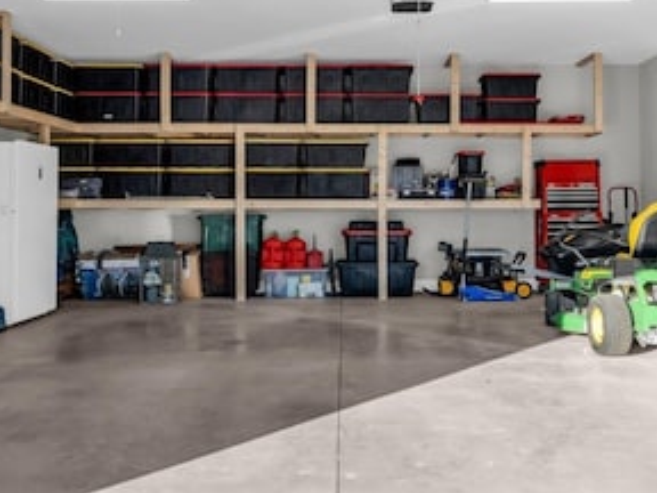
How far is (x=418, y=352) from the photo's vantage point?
17.7ft

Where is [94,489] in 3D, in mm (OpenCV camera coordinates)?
(-860, 897, 2899)

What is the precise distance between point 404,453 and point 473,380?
4.73ft

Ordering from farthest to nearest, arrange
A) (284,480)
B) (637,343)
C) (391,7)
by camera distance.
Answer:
(391,7), (637,343), (284,480)

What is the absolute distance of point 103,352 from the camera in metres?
5.62

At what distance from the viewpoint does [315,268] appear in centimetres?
878

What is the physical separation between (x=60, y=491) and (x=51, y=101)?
5915 mm

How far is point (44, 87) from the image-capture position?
305 inches

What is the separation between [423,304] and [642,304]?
10.6 feet

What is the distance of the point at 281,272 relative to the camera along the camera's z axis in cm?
879

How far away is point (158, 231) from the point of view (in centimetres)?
935

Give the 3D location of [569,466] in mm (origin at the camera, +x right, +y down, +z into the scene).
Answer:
(970, 877, 2969)

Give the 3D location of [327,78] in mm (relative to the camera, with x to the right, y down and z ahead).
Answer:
(3, -1903, 8330)

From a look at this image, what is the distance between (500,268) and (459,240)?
0.72 metres

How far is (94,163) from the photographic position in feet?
28.4

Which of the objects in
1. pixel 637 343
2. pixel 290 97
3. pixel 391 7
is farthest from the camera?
pixel 290 97

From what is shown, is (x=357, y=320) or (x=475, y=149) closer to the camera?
(x=357, y=320)

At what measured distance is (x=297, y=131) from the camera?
830 cm

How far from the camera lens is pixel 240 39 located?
772cm

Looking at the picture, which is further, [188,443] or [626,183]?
[626,183]

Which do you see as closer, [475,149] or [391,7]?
[391,7]

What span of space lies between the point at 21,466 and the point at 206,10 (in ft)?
14.8

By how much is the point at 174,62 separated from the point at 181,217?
1912 mm
